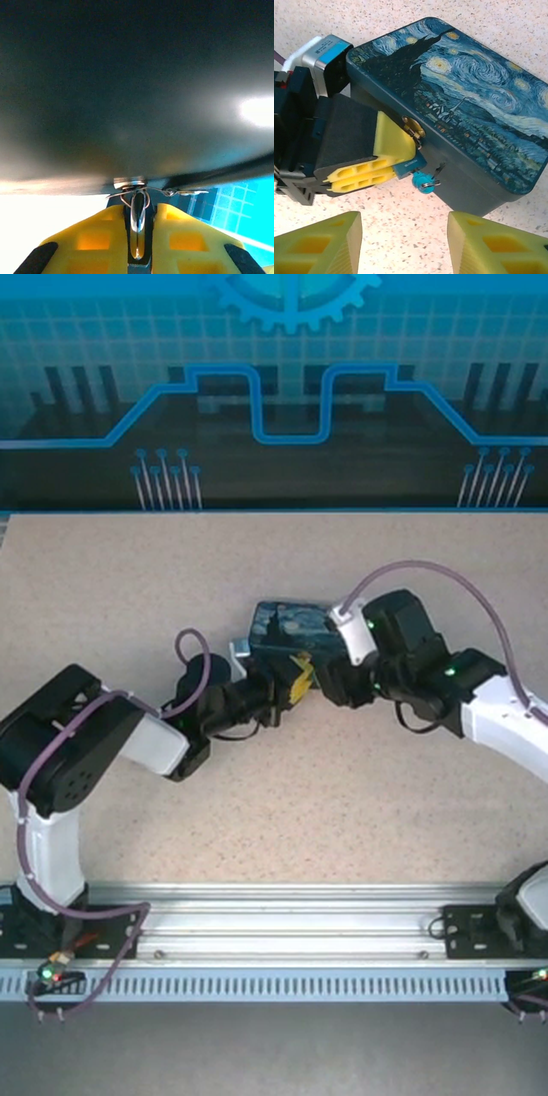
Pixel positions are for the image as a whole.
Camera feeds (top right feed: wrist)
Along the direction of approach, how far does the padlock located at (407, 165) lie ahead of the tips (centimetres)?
7.1
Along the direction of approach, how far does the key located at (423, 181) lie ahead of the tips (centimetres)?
6.5
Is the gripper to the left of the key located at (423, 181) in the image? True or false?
True
